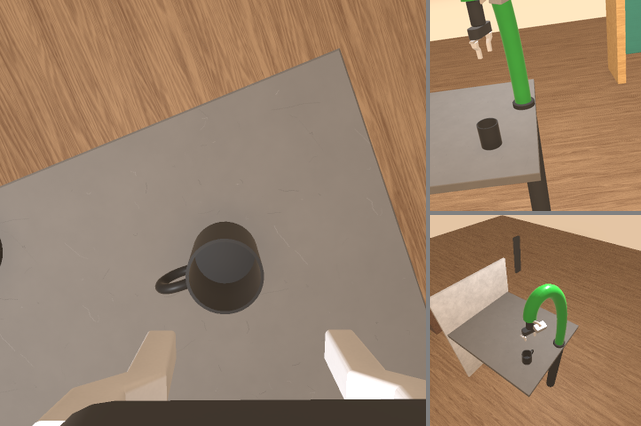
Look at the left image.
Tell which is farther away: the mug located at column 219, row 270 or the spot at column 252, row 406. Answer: the mug located at column 219, row 270
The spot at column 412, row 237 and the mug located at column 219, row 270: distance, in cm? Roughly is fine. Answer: 90 cm
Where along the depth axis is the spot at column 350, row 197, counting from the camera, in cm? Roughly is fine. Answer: 46 cm
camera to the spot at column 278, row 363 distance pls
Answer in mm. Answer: 495 mm
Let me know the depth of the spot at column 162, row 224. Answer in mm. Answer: 472 mm
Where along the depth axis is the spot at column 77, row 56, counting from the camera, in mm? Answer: 1140 mm
